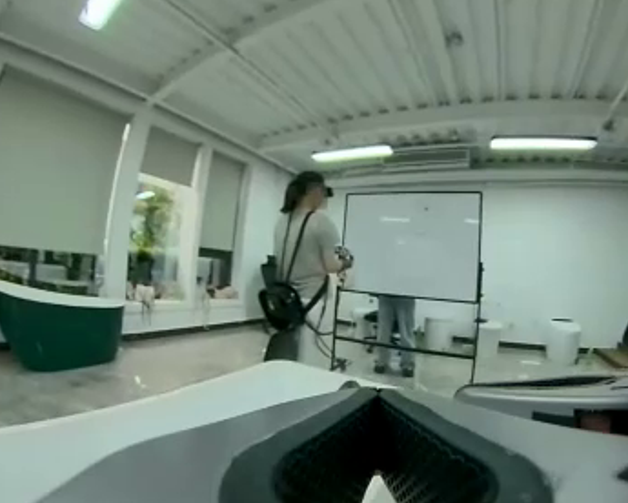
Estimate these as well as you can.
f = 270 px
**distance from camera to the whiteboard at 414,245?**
2.14 m

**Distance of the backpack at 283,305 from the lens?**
1.47 m

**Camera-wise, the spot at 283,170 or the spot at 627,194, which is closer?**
the spot at 627,194

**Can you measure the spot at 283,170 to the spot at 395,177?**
2.01 m

